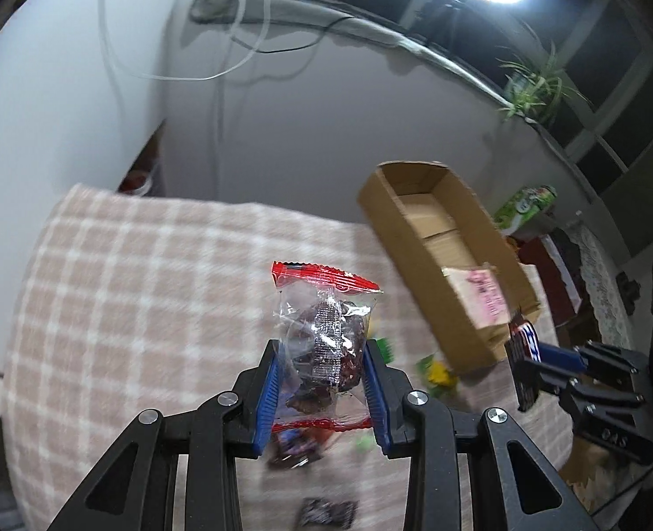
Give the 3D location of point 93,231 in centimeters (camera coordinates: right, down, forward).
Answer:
(-23.8, -3.8, 19.9)

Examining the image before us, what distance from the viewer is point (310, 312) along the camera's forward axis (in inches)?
4.31

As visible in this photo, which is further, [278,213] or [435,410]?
[278,213]

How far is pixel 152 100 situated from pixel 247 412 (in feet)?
2.002

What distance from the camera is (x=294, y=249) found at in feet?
0.899

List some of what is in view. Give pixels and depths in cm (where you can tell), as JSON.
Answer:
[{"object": "dark wrapper", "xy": [327, 514]}, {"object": "checked tablecloth", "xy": [129, 293], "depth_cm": 19.1}]

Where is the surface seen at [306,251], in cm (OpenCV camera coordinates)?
(-2.1, -1.5, 27.7)

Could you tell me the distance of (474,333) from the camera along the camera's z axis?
0.737ft

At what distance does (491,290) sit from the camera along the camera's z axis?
295 millimetres

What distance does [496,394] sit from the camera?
26.6 centimetres

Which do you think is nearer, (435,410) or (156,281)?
(435,410)

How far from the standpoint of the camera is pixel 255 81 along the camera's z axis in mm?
476

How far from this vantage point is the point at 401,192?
1.239 ft

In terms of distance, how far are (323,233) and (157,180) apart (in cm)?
61.2

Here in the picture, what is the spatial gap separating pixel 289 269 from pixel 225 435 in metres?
0.083

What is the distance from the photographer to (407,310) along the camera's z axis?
28.4cm

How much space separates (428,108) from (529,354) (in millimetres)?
604

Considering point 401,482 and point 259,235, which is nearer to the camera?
point 401,482
